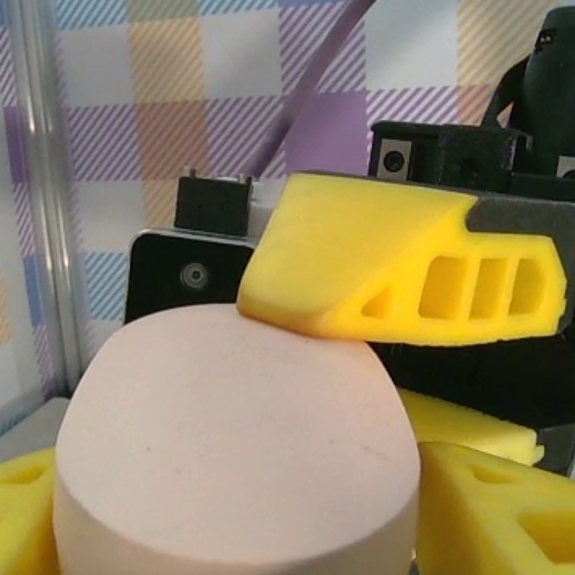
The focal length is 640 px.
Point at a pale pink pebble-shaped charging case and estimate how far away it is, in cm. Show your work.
Location: (236, 484)
Edge pixels: (57, 466), (418, 466)
Size in pixels = 418 - 57 = 361 px
Physical size ≈ 3.7 cm
Distance from the camera = focal length × physical size / size in pixels = 640 × 3.7 / 361 = 6.6 cm
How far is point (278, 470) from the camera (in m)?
0.06
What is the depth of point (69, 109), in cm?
75.7
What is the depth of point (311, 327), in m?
0.09
